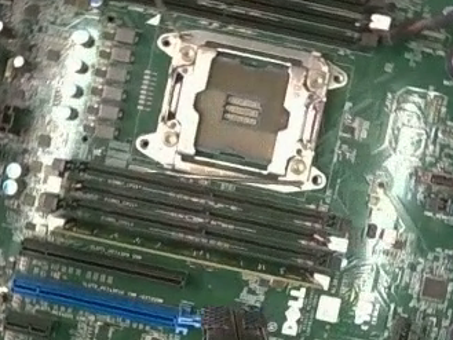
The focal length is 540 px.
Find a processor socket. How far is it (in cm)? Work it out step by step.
Location: (243, 105)
Opposite edges: (165, 96), (320, 126)
Span in the image = sqrt((320 - 165)^2 + (126 - 96)^2) = 158 px
Physical span: about 8.4 cm
Depth = focal length * physical span / span in the image = 540 * 8.4 / 158 = 28.7 cm
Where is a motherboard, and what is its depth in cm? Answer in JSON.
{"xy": [198, 125], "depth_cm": 29.1}
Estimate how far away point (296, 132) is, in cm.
28.9
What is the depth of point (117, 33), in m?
0.288
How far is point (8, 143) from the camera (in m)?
0.295
